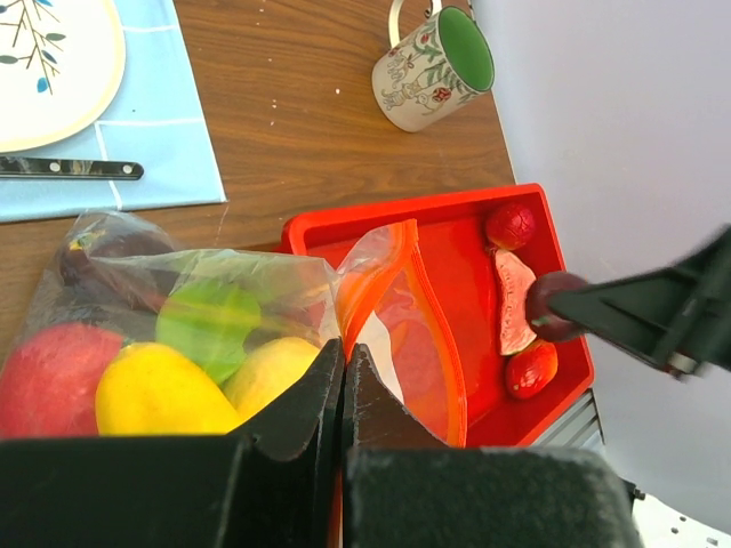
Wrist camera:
Report the depth value at pixel column 618, row 510.
Answer: ~3.2cm
delta depth pixel column 692, row 513 vs pixel column 117, row 169?
Answer: ~35.2cm
How far does pixel column 117, row 169 sit from pixel column 692, row 513?
Answer: ~89.0cm
What's nearer the camera in this picture, pixel column 346, row 42 or pixel column 176, row 126?
Answer: pixel column 176, row 126
Could you tell me how far apart pixel column 176, row 126 and pixel column 594, row 90 really are?
Answer: ~62.1cm
Straight-line distance, pixel column 520, row 292 to pixel column 346, row 42?
Answer: ~39.6cm
camera to pixel column 520, row 292 distance pls
Answer: ~62.4cm
